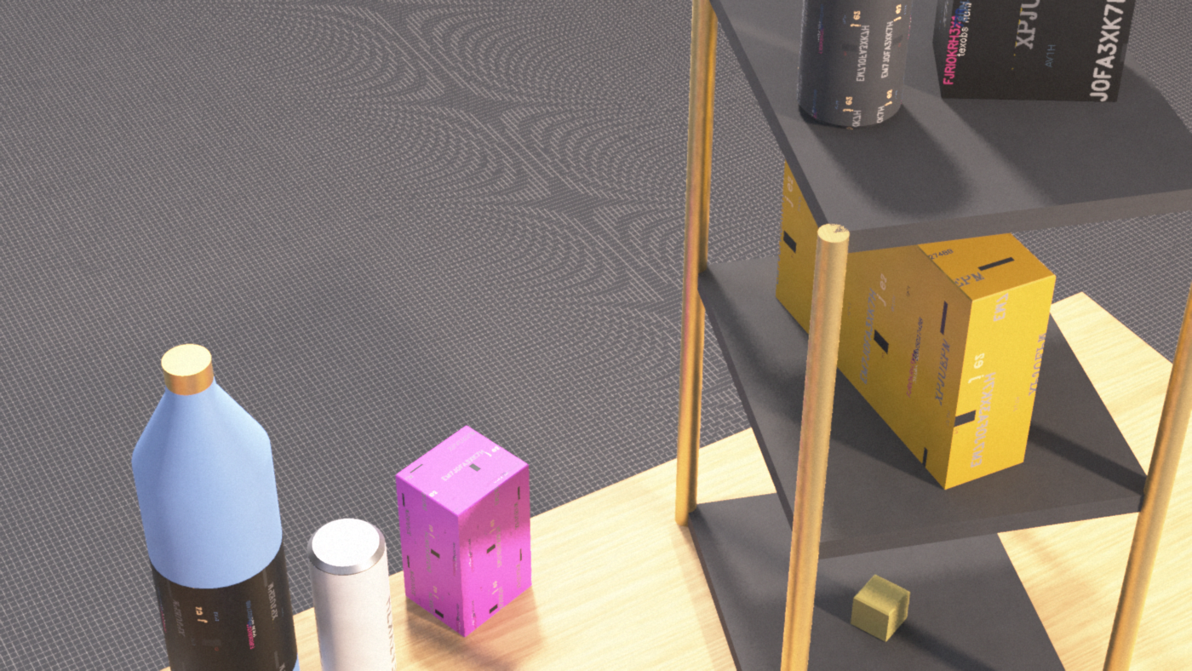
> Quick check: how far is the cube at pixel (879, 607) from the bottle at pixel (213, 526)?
0.48 meters.
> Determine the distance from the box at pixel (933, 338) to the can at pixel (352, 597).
0.44 meters.
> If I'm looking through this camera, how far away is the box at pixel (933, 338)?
1.25 meters.
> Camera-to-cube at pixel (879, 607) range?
1.49 meters.
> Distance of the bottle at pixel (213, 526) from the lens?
1.32 meters.
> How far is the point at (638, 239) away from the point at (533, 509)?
0.64 meters.
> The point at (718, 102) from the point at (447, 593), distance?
2.28 meters.
